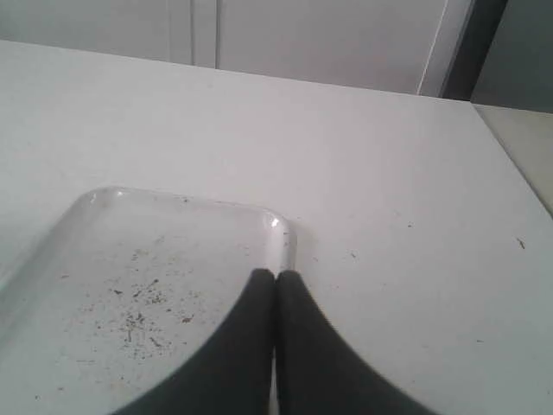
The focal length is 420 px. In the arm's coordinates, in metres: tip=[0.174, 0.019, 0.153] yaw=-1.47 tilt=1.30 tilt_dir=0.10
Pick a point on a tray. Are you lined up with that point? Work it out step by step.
Tray: pixel (282, 245)
Spot straight below the gripper: below the picture
Offset right in the picture ≈ 0.016 m
Offset up in the picture ≈ 0.190 m
Picture right, in the arm's axes = (cos(yaw), sin(yaw)) = (cos(-1.47), sin(-1.47)) = (0.101, -0.995)
Picture up, in the arm's axes = (-sin(yaw), cos(yaw)) = (0.995, 0.101)
Move = offset right × picture right + offset up × picture up = 0.016 × (0.101, -0.995) + 0.190 × (0.995, 0.101) = (0.191, 0.003) m
New position = tip + move = (0.174, 0.019) + (0.191, 0.003) = (0.365, 0.022) m
Distance to move = √(0.191² + 0.003²) = 0.191 m
Lined up (within 0.02 m)? 0.191 ≥ 0.02, so no
